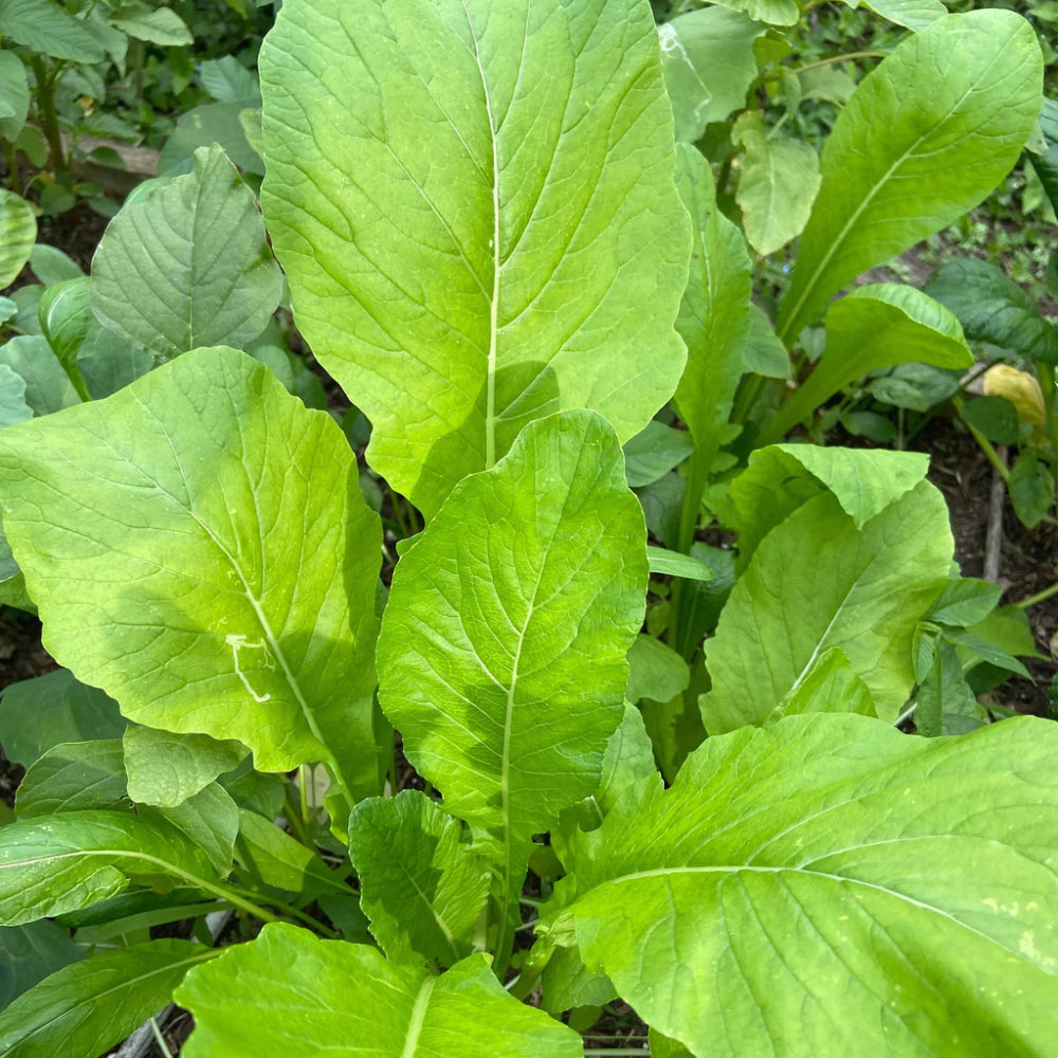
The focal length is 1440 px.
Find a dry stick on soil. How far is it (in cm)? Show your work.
Position in the image: (995, 521)
Endpoints: (992, 583), (1001, 444)
Span in the image = √((1001 - 992)² + (583 - 444)²) = 139 px
True span ≈ 8.6 cm
Depth = focal length · true span / span in the image = 1440 · 8.6 / 139 = 89.1 cm
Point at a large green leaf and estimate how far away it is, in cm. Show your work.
Position in the image: (518, 631)
Endpoints: (506, 893), (565, 415)
Span in the image = √((565 - 506)² + (893 - 415)²) = 482 px
True span ≈ 17.7 cm
Depth = focal length · true span / span in the image = 1440 · 17.7 / 482 = 52.9 cm
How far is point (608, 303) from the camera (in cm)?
57.0
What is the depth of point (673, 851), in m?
0.522
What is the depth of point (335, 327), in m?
0.552
